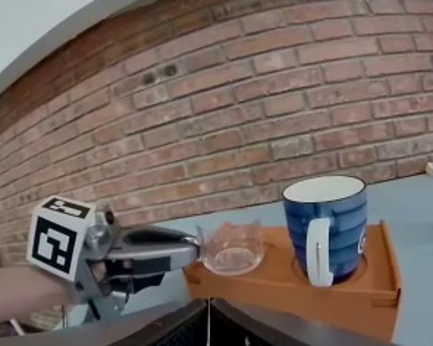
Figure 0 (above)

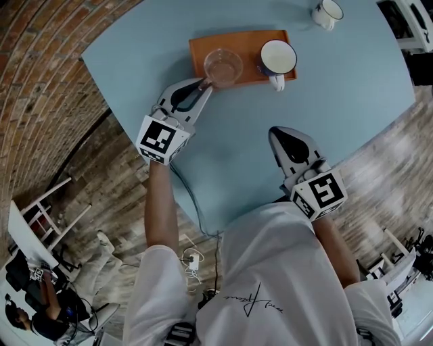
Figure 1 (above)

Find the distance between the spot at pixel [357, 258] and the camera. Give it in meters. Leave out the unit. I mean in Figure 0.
0.177
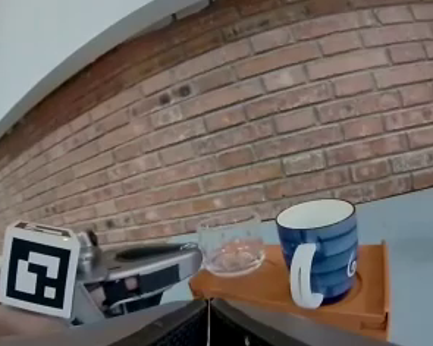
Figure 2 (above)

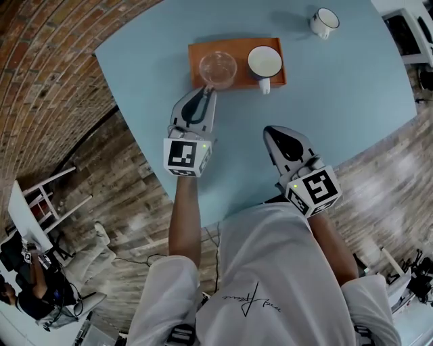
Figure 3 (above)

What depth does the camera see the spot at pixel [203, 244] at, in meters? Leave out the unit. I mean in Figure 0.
0.254
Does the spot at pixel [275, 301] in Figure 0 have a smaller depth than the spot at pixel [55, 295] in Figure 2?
No
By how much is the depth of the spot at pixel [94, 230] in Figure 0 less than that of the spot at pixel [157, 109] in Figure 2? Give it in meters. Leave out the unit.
0.455
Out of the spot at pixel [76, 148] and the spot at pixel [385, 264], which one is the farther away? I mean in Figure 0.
spot at pixel [76, 148]
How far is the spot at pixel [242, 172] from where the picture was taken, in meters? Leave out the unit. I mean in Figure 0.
0.627
